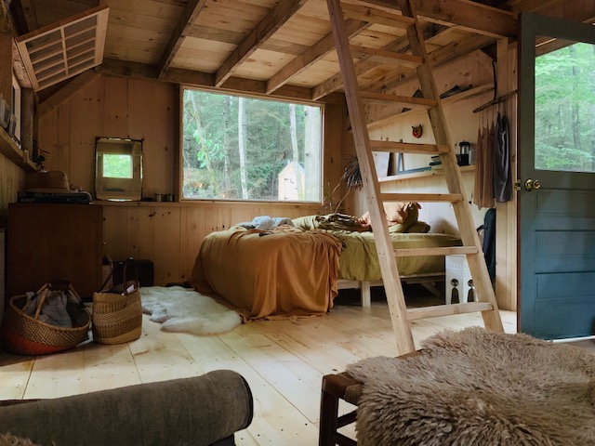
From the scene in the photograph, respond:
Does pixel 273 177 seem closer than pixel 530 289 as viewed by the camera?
No

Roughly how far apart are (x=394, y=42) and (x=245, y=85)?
2065 millimetres

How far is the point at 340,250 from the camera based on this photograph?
11.8ft

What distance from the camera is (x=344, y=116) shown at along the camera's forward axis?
6.13 m

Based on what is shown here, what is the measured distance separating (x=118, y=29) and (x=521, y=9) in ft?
12.0

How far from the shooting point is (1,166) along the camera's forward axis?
2.74 metres

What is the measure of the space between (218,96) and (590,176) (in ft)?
14.0

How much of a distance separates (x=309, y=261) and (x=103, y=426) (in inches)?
114

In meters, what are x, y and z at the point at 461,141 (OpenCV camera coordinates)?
(1.65, -0.82, 4.27)

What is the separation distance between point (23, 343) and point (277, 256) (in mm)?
1694

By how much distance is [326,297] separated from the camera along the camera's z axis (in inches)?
138

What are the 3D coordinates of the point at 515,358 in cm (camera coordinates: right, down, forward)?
(53, 33, 103)

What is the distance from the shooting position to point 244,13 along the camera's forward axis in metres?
3.75

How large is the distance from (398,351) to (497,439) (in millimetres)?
1725

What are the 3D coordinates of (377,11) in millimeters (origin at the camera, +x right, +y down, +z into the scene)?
(523, -1375, 2756)

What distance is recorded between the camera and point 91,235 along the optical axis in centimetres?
297

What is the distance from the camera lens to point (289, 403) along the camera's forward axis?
1.79m

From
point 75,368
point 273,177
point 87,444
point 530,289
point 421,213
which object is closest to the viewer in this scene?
point 87,444

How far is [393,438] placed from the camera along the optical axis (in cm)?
75

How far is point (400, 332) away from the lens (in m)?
2.11

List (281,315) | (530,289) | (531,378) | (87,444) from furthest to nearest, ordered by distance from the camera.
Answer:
1. (281,315)
2. (530,289)
3. (531,378)
4. (87,444)

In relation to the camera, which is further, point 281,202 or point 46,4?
point 281,202

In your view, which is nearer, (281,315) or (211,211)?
(281,315)
